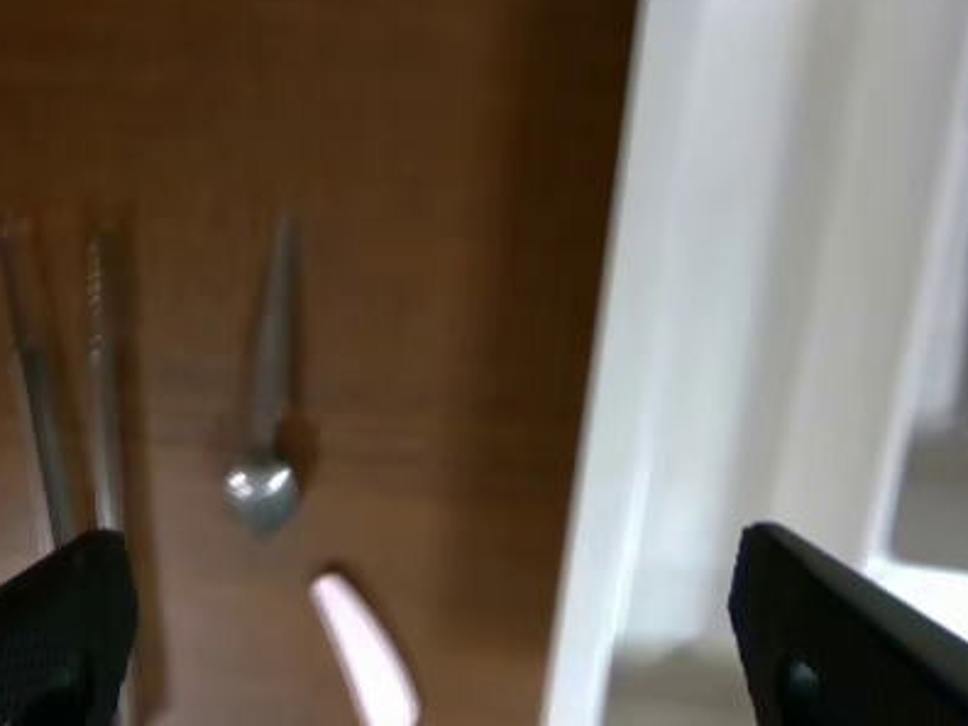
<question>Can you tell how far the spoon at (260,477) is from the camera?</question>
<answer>Around 31.3 centimeters.</answer>
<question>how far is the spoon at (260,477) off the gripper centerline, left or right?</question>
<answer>Left 7.1 centimeters.</answer>
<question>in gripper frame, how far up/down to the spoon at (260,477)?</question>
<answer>Down 13.3 centimeters.</answer>
